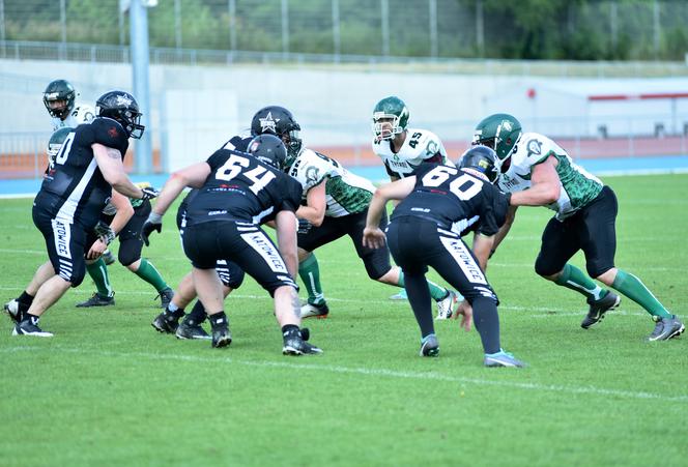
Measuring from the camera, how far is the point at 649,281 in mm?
23500

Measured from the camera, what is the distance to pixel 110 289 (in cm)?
2153

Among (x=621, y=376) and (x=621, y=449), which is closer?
(x=621, y=449)

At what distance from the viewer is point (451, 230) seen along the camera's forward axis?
14844mm

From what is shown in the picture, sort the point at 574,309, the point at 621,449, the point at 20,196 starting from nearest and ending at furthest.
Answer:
the point at 621,449
the point at 574,309
the point at 20,196

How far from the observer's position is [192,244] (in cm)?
1561

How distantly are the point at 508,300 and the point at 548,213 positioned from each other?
1799cm

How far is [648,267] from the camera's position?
25547 millimetres

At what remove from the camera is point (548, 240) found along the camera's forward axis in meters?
18.1

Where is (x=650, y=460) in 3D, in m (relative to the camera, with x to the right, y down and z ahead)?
(1.43, 1.06, 10.66)

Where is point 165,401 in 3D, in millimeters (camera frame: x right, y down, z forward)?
(-1016, 954, 13008)

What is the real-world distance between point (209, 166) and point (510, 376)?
2.90 metres

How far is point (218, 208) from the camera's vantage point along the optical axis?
50.6ft

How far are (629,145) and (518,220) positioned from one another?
34283 millimetres

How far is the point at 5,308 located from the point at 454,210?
5.69 metres

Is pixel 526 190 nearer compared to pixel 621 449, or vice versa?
pixel 621 449

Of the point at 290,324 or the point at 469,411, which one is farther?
the point at 290,324

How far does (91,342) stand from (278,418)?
5151mm

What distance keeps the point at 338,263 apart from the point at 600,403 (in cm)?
1527

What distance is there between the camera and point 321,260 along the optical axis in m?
28.6

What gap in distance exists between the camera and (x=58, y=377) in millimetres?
14352

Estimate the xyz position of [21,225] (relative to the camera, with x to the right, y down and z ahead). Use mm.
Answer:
(-5131, -132, 36375)

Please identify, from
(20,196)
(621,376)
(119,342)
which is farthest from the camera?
(20,196)
